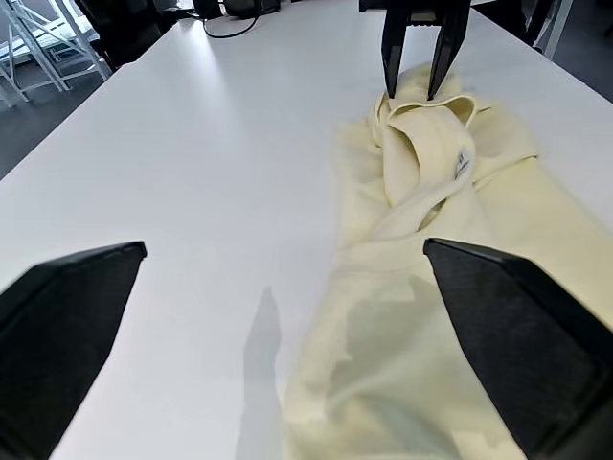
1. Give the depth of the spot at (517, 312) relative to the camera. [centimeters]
6.0
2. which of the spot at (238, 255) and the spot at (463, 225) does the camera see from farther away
spot at (238, 255)
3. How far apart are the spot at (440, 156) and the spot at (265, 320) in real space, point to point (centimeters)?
17.4
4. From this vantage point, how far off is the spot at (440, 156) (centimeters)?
21.8
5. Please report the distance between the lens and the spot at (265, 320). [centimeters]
18.5
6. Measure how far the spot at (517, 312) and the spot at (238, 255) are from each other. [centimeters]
19.6
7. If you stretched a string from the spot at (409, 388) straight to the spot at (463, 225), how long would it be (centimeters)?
9.4
